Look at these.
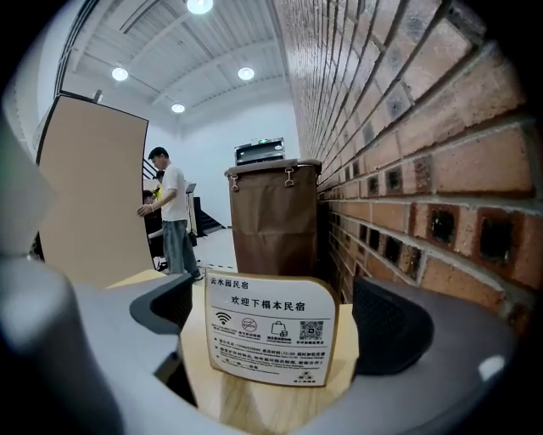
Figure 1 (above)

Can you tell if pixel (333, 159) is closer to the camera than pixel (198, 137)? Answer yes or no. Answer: Yes.
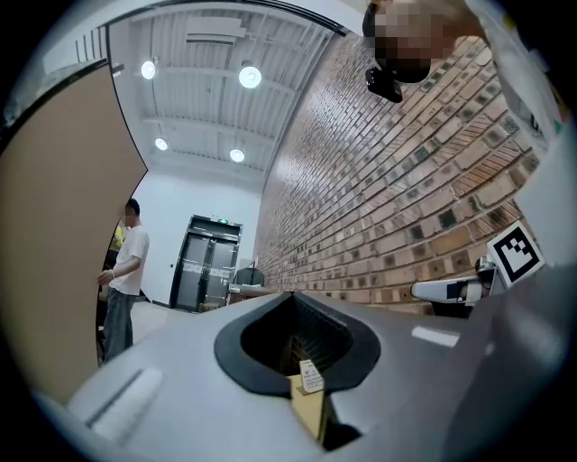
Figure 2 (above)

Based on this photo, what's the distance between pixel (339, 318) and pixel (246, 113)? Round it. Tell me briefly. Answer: Roughly 527 cm in a straight line.
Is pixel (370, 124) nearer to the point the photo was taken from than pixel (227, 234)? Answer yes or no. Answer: Yes.
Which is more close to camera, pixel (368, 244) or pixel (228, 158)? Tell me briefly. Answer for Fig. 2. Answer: Pixel (368, 244), by the look of it.
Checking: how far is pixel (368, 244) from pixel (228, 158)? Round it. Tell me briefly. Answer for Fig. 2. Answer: 621 cm or so.
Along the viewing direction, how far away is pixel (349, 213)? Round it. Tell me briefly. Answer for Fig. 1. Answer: Maybe 40 cm.
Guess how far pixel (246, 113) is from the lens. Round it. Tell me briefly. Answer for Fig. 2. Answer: Roughly 349 cm from the viewpoint.
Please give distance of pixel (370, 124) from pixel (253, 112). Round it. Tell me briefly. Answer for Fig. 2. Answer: Roughly 458 cm in a straight line.
